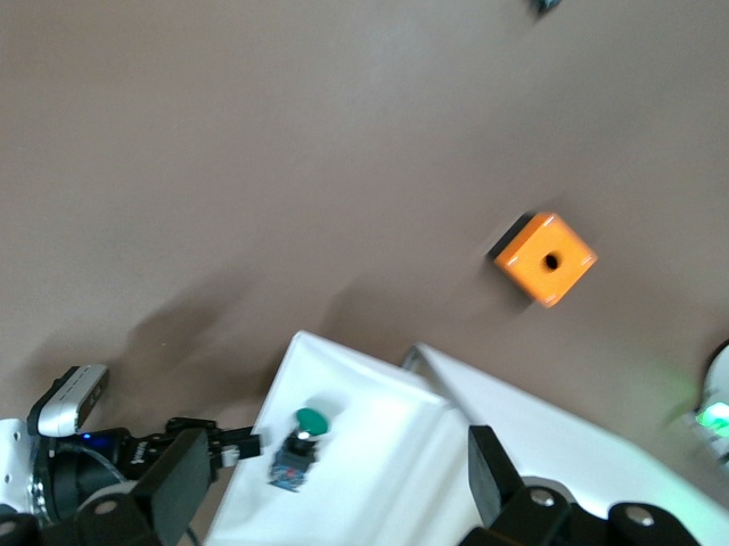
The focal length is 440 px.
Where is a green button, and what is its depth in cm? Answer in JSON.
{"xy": [312, 423], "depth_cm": 45.0}
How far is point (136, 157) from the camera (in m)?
0.476
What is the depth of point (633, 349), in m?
0.591
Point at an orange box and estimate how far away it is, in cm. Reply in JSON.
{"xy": [540, 253], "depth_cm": 48.2}
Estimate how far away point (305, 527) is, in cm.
51.8
